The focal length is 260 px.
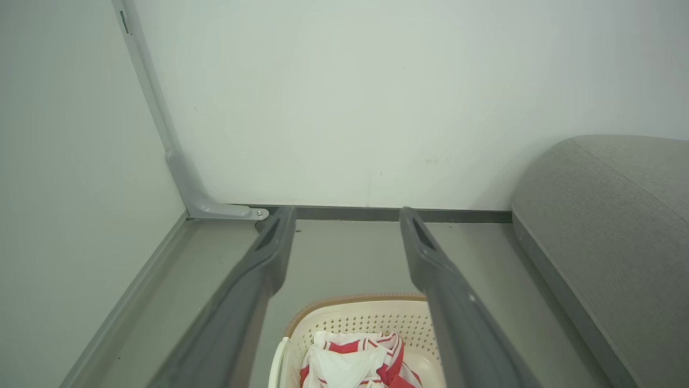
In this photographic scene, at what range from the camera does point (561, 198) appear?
556 mm

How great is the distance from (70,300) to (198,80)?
46.3cm

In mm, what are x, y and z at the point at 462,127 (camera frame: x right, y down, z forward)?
(278, -190, 621)

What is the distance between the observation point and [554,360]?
1.678 feet

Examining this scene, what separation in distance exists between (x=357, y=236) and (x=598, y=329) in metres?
0.54

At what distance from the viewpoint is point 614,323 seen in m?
0.42

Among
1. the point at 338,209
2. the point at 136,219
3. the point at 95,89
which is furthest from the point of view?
the point at 338,209

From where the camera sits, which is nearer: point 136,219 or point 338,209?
point 136,219

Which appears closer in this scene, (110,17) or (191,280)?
(110,17)

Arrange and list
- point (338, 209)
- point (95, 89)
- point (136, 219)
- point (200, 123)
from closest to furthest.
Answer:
point (95, 89) < point (136, 219) < point (200, 123) < point (338, 209)

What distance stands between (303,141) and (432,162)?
0.34 meters

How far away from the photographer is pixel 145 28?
0.48 m

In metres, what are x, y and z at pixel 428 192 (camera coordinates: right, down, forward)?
(0.234, -0.043, 0.739)

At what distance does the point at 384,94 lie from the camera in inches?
22.47

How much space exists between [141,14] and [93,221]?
396 millimetres

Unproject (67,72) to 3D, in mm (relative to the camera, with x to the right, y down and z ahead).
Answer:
(-415, -201, 358)

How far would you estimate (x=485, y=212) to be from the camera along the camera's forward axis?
2.561ft

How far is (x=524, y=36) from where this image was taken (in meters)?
0.50

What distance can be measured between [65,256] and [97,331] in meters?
0.15

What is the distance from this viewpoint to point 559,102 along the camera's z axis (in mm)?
578

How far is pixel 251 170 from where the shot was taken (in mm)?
687

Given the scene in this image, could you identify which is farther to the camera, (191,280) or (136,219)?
(191,280)

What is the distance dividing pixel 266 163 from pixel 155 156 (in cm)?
24.3
